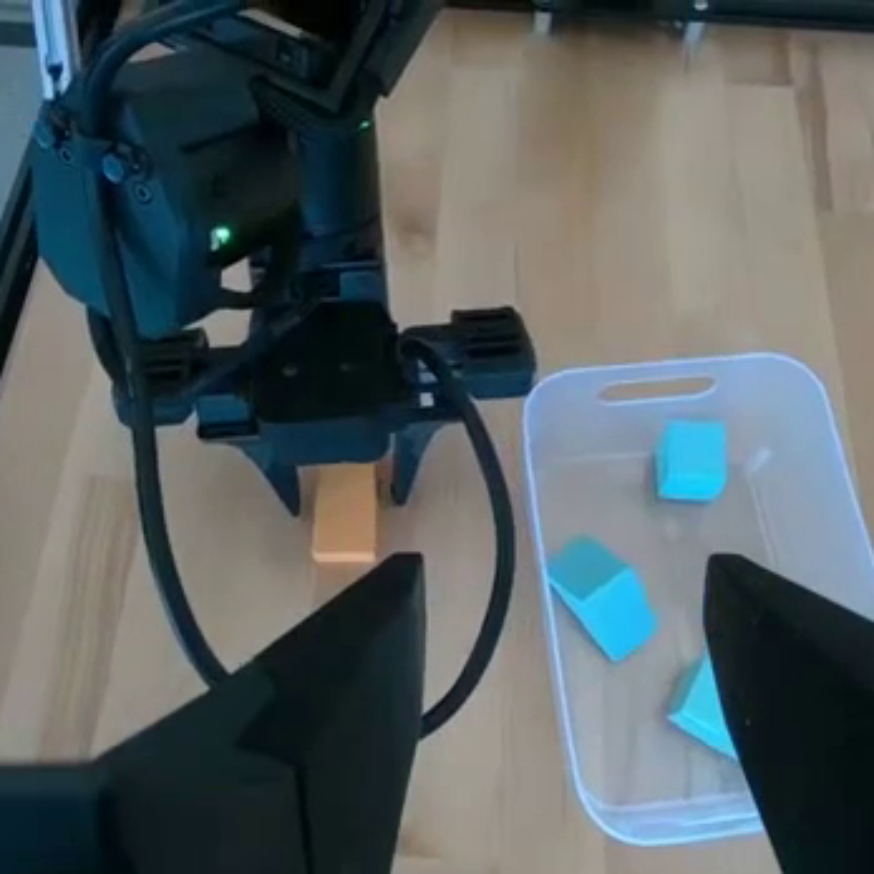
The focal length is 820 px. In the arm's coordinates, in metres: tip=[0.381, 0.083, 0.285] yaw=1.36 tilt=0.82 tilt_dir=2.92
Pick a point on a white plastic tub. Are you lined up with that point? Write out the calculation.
White plastic tub: pixel (663, 792)
Spot straight below the gripper: (488, 770)
Gap right in the image ≈ 0.081 m
Gap up in the image ≈ -0.009 m
Image right, in the arm's axes = (cos(yaw), sin(yaw)) = (cos(1.36), sin(1.36)) = (0.209, 0.978)
Image up, in the arm's axes = (-sin(yaw), cos(yaw)) = (-0.978, 0.209)
Move = gap right × image right + gap up × image up = 0.081 × (0.209, 0.978) + (-0.009) × (-0.978, 0.209) = (0.026, 0.077) m
Goal = tip + move = (0.381, 0.083) + (0.026, 0.077) = (0.407, 0.160) m
Length of the move = √(0.026² + 0.077²) = 0.081 m
Lined up (within 0.02 m)? 0.081 ≥ 0.02, so no
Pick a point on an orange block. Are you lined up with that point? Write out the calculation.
Orange block: pixel (343, 499)
Spot straight below the gripper: (488, 770)
Gap right in the image ≈ -0.074 m
Gap up in the image ≈ 0.127 m
Image right, in the arm's axes = (cos(yaw), sin(yaw)) = (cos(1.36), sin(1.36)) = (0.209, 0.978)
Image up, in the arm's axes = (-sin(yaw), cos(yaw)) = (-0.978, 0.209)
Move = gap right × image right + gap up × image up = -0.074 × (0.209, 0.978) + 0.127 × (-0.978, 0.209) = (-0.140, -0.046) m
Goal = tip + move = (0.381, 0.083) + (-0.140, -0.046) = (0.241, 0.037) m
Length of the move = √((-0.140)² + (-0.046)²) = 0.147 m
Lined up (within 0.02 m)? 0.147 ≥ 0.02, so no
